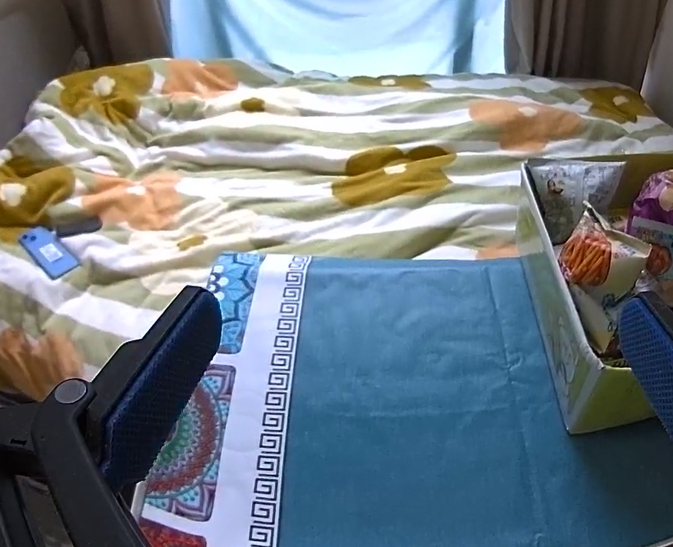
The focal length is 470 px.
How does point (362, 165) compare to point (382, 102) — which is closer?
point (362, 165)

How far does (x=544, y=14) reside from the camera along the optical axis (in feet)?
3.99

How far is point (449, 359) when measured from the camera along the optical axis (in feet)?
1.58

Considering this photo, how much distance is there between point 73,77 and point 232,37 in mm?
641

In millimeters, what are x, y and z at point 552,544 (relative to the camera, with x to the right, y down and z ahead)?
(163, 244, 327)

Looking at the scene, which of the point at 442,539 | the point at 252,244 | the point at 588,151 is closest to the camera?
the point at 442,539

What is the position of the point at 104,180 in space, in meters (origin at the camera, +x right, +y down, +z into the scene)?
(-0.552, -0.182, 1.005)

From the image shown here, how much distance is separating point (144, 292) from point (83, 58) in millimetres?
1070

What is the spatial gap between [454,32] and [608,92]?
593 millimetres

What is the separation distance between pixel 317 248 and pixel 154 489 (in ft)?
1.81

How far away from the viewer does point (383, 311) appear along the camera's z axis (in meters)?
0.54

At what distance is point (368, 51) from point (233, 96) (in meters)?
0.57

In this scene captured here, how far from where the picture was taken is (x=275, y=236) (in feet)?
2.96

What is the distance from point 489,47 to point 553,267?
137.3 centimetres

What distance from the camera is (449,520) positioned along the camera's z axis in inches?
14.31

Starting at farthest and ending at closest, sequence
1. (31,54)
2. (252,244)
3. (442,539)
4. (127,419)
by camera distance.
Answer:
1. (31,54)
2. (252,244)
3. (442,539)
4. (127,419)

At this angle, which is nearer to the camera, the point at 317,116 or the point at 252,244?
the point at 252,244

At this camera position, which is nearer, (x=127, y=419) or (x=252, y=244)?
(x=127, y=419)

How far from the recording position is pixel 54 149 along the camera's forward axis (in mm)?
965

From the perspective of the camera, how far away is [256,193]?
1002 mm

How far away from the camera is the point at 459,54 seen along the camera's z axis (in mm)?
1527

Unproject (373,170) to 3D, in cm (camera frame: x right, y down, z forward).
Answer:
(8.2, -22.9, 103.0)

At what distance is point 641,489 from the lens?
338 millimetres
